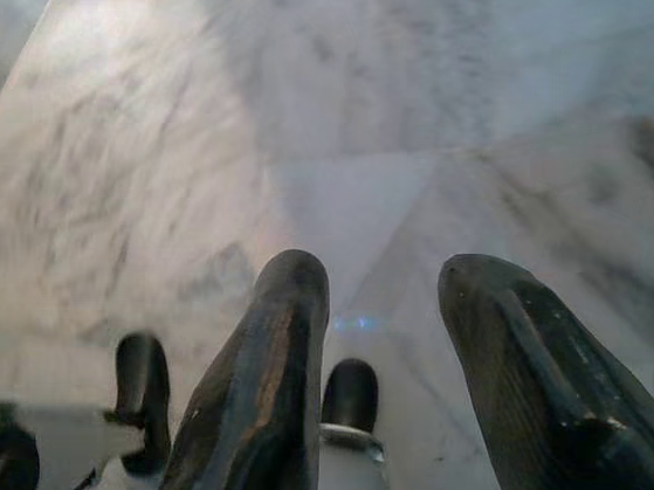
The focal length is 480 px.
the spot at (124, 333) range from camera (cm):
69
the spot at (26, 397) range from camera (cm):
70
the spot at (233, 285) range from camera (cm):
68
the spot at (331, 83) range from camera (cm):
68
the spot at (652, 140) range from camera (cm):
64
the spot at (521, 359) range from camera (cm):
7
